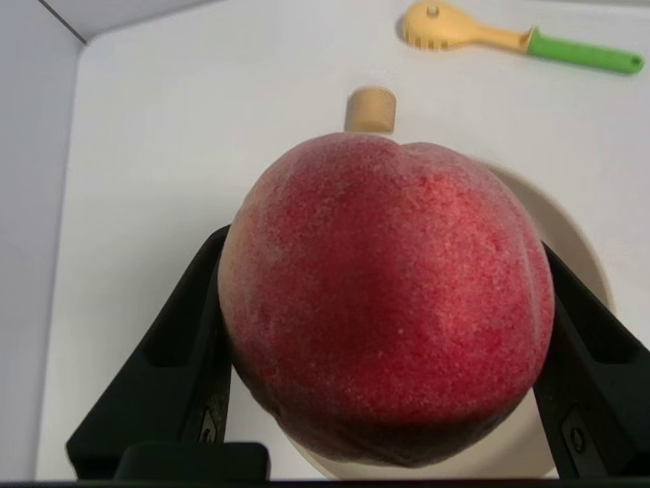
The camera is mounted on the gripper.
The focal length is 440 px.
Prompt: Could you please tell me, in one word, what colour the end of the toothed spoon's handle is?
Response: Green

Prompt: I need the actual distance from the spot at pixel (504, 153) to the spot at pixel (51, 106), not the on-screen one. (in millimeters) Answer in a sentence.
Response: It comes to 392 millimetres.

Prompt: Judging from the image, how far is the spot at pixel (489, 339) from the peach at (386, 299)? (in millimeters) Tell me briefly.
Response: 17 millimetres

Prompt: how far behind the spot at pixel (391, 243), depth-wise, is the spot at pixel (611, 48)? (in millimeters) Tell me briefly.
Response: Around 244 millimetres, I think.

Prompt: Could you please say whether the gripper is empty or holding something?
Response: The gripper is holding something between its fingers.

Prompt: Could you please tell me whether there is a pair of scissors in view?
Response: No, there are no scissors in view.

